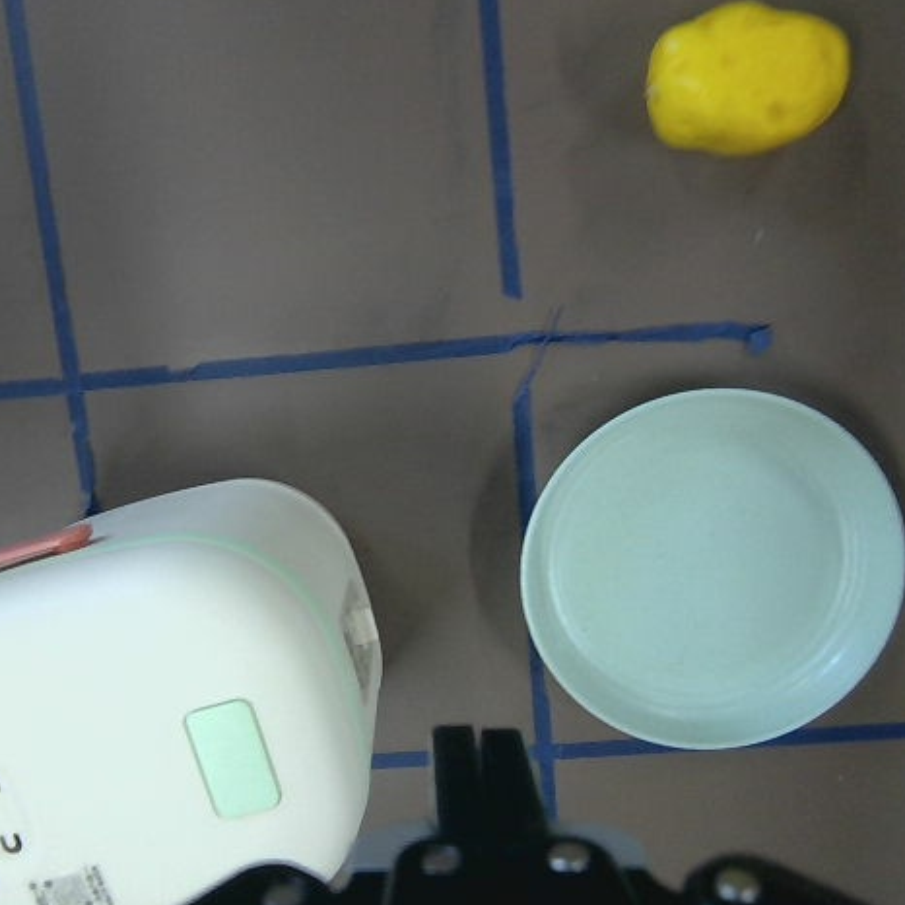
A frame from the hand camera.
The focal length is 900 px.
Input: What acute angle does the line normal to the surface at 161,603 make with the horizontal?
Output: 66°
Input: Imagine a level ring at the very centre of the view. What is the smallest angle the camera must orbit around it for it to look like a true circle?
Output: 11°
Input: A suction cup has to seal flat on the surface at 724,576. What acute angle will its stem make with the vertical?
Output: 0°
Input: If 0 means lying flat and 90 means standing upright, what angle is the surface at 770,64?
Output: 7°
